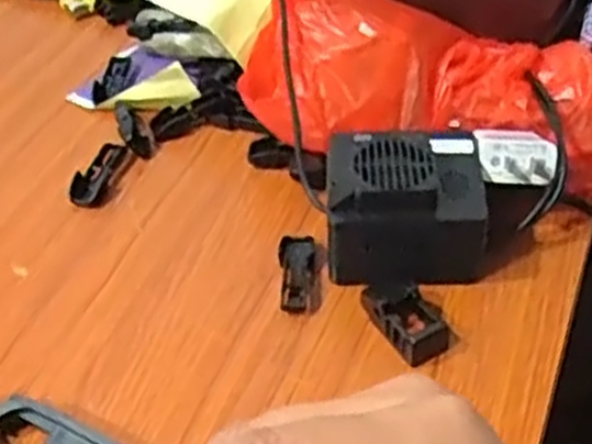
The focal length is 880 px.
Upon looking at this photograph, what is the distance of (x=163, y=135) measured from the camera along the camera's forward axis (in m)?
0.551

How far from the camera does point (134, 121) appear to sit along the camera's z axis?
21.41 inches

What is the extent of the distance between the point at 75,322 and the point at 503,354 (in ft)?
0.686

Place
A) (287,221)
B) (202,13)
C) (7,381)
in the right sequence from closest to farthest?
(7,381) < (287,221) < (202,13)

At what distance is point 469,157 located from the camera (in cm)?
45.4

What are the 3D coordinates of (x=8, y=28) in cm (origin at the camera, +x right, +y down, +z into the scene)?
(-21.1, -14.1, 65.4)

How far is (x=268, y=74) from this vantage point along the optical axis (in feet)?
1.640

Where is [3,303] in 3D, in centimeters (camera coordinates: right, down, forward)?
(-15.0, 4.2, 45.0)

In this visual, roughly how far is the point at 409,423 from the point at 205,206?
0.345 metres

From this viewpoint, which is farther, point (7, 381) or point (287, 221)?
point (287, 221)

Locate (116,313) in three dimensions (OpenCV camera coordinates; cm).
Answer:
(-9.0, 4.6, 44.1)

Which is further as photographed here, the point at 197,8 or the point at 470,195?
the point at 197,8

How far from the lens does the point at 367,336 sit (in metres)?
0.428

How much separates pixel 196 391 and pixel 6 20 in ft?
1.252

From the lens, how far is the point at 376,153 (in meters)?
0.429

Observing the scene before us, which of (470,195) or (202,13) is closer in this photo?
(470,195)

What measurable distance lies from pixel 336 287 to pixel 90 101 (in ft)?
0.753

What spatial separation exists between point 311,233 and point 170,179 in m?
0.102

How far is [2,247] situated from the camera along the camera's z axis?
1.581ft

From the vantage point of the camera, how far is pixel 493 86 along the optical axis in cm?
49.1

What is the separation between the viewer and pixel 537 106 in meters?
0.481

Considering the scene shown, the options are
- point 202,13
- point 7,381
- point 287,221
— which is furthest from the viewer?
point 202,13

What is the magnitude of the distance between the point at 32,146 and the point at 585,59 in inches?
12.91
